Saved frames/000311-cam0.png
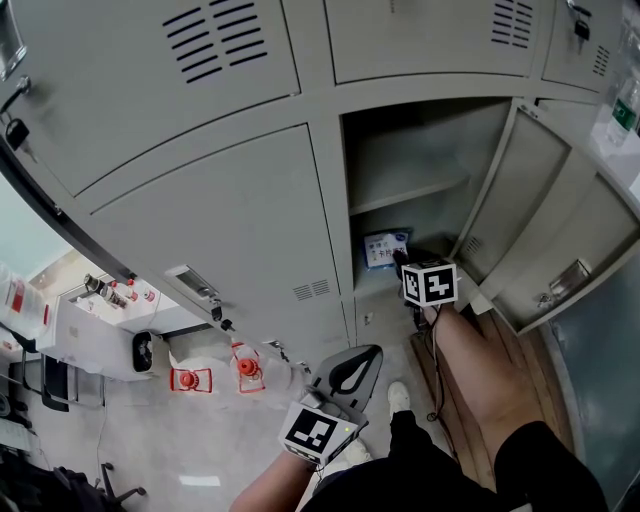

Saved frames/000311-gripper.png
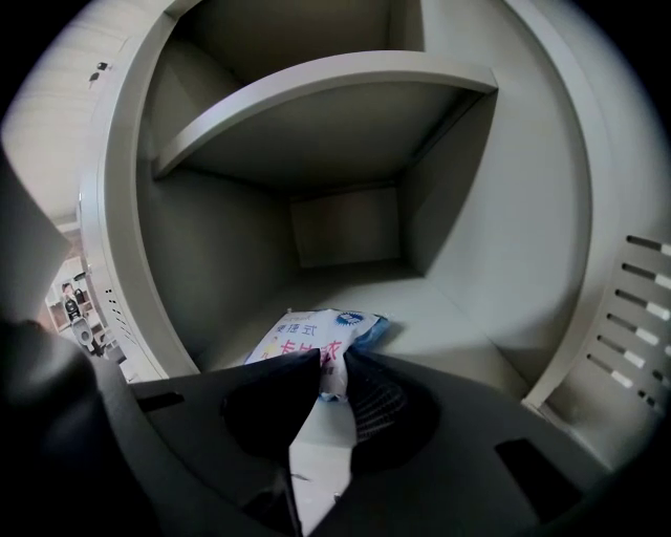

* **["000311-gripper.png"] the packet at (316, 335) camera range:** 12.4 cm
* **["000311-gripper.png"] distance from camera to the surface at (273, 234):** 33.5 cm
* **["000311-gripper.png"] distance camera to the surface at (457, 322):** 13.7 cm
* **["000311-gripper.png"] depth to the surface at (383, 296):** 22.7 cm
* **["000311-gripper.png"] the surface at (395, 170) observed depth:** 28.0 cm
